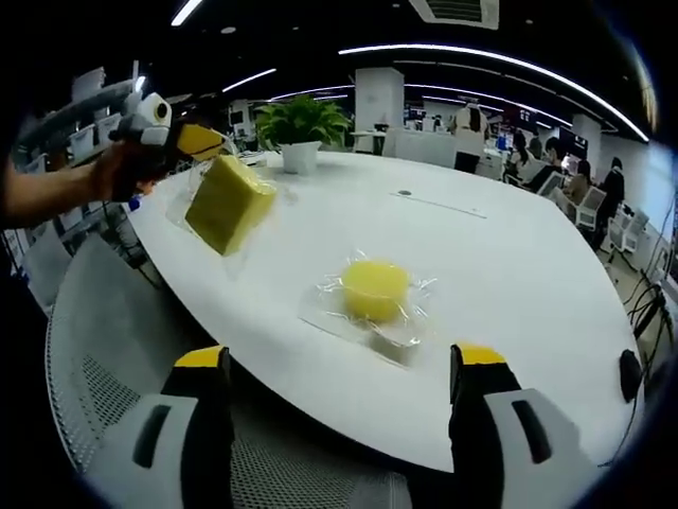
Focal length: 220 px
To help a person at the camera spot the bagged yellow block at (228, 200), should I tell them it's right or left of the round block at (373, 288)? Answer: left
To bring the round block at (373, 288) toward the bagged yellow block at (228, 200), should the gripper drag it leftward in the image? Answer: yes
